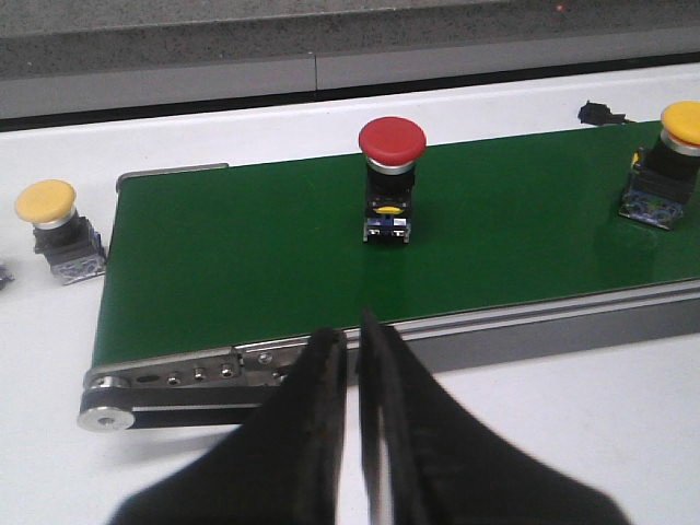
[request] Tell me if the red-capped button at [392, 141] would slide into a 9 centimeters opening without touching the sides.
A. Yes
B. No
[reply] A. Yes
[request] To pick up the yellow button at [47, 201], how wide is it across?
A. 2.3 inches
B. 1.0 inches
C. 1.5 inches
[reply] C. 1.5 inches
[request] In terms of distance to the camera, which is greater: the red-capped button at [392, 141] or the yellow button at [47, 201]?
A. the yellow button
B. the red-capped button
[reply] A. the yellow button
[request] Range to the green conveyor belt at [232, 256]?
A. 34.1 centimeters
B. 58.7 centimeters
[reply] A. 34.1 centimeters
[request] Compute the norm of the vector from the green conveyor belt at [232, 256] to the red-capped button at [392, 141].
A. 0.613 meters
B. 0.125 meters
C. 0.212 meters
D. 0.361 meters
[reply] B. 0.125 meters
